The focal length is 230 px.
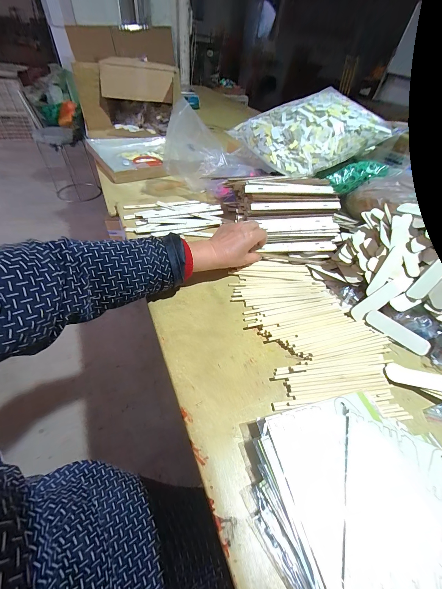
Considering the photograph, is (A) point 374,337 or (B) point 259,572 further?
(A) point 374,337

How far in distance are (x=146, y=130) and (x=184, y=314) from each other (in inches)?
40.51

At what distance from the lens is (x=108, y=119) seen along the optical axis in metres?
0.97

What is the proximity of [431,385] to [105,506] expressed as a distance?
505 millimetres

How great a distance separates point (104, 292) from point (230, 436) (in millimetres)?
249

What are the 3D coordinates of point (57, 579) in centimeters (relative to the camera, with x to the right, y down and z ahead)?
(-17.0, 29.6, 24.2)

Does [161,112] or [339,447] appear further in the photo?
[161,112]

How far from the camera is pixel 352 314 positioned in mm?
412

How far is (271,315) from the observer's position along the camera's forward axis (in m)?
0.40

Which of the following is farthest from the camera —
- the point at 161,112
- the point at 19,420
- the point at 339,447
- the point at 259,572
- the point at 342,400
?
the point at 161,112

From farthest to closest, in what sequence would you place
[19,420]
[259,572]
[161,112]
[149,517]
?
[161,112], [19,420], [149,517], [259,572]

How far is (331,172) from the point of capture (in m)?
0.66

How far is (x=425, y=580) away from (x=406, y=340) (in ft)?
0.95

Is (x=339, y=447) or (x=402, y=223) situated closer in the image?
(x=339, y=447)

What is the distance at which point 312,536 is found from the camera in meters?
0.21

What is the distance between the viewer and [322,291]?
449 millimetres

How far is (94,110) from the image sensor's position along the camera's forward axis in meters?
0.97

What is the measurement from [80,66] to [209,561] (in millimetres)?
1383

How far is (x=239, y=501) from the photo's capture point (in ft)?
0.78

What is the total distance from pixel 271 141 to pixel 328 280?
38.4 centimetres

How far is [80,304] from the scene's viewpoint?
296 mm

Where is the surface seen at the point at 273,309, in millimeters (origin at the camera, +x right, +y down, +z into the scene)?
(92, 26, 411)

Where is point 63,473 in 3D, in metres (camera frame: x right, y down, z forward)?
(-0.241, 0.274, 0.356)
